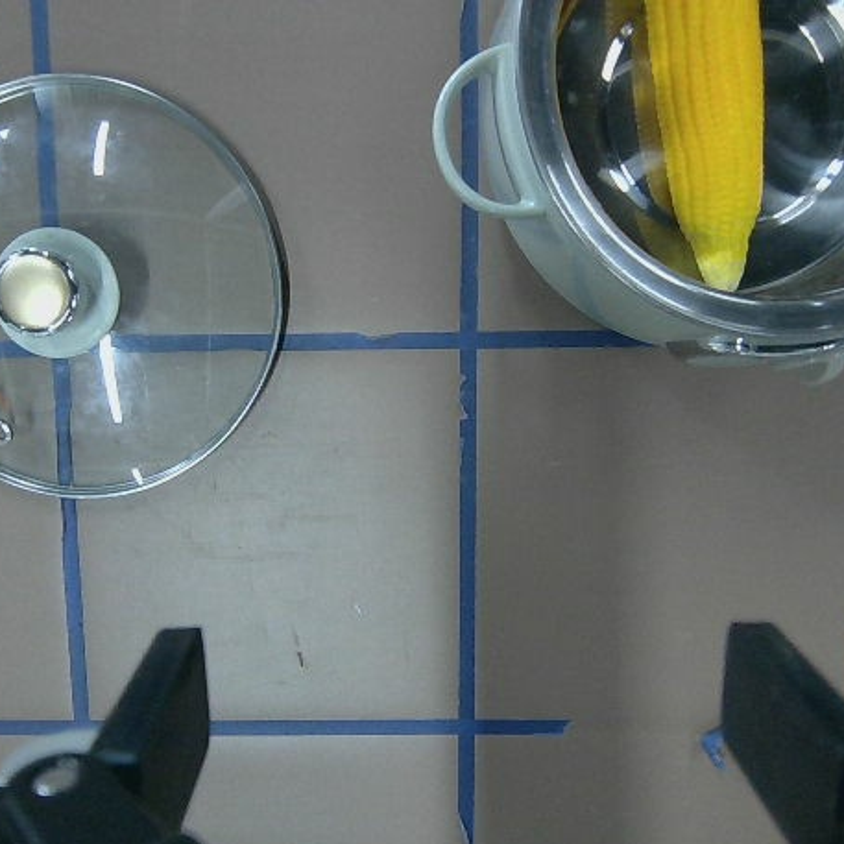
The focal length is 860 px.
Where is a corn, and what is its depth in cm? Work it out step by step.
Position in the image: (704, 41)
Edges: (663, 147), (762, 138)
Apparent size = √((762 - 663)² + (147 - 138)²) = 99 px
Actual size ≈ 4.4 cm
Distance = focal length × actual size / apparent size = 860 × 4.4 / 99 = 38.2 cm
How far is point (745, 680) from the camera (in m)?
0.136
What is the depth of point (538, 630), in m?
0.527
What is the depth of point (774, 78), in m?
0.443
